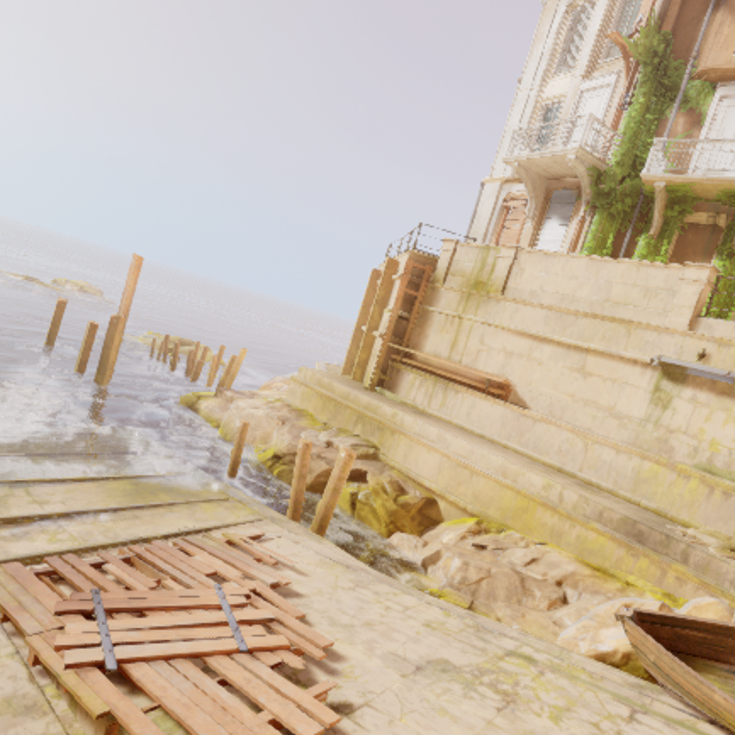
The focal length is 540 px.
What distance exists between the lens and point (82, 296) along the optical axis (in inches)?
2004

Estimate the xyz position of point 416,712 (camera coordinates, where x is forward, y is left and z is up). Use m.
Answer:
(6.10, -0.54, -3.91)

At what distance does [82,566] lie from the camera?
7863mm

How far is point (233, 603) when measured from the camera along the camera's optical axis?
7384 mm

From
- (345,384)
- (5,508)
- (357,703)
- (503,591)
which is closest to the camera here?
(357,703)

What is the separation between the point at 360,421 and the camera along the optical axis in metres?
17.2

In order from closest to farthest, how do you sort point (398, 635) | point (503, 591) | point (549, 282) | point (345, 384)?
point (398, 635) < point (503, 591) < point (549, 282) < point (345, 384)

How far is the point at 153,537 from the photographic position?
9.75 m

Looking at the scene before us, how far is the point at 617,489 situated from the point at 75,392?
19630 mm

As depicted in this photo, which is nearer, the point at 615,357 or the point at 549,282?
the point at 615,357

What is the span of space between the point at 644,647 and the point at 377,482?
7.95 metres

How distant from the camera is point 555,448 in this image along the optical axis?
14.5 meters

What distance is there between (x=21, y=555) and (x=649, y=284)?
14444 mm

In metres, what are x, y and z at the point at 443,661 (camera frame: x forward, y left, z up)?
(7.34, -1.02, -3.99)

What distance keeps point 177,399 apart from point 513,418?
1384cm

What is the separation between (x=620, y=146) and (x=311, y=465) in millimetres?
15323

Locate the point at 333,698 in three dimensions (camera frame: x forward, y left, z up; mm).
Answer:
(6108, 400, -3790)

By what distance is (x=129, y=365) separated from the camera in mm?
29649

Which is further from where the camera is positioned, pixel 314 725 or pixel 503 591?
pixel 503 591

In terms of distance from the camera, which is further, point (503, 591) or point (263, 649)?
point (503, 591)

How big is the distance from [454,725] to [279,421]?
12.2m

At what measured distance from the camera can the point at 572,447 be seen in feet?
46.6

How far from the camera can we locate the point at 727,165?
17931 millimetres
